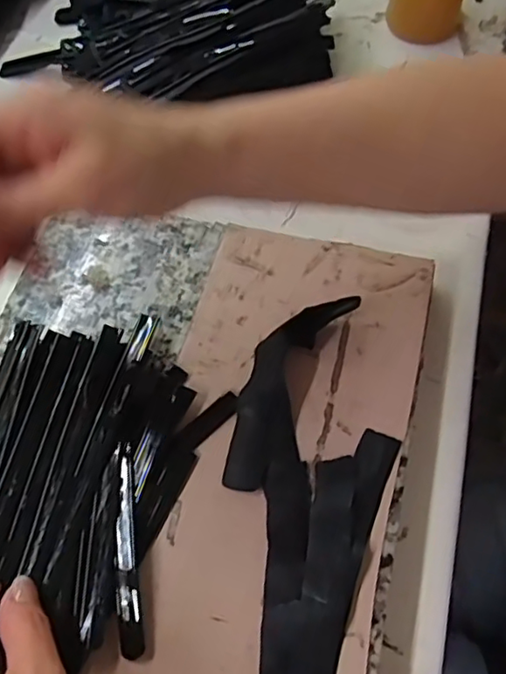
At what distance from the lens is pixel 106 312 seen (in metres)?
0.406

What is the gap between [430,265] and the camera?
41.6 cm

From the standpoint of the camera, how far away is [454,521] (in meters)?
0.361

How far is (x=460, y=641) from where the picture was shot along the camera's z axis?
0.451 m

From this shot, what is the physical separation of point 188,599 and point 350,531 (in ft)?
0.307

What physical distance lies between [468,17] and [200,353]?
0.436 metres

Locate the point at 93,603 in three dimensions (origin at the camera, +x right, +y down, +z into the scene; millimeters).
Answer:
(-83, 139, 308)

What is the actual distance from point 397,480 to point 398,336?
9.5 cm

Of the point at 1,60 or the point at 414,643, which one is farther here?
the point at 1,60

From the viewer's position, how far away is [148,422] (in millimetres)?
357

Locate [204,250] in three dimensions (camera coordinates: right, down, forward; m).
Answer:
(-0.035, -0.060, 0.428)

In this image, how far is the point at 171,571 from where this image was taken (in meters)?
0.323

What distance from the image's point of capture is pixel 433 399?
398 millimetres

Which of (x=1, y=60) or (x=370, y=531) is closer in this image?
(x=370, y=531)

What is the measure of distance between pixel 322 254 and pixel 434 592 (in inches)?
8.87

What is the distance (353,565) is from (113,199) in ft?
0.724

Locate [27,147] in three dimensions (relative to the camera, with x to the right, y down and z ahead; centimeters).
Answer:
(-9.5, -7.9, 25.2)

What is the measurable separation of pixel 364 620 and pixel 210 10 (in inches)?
18.46

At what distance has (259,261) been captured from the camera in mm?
423

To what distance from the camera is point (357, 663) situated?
0.302 metres
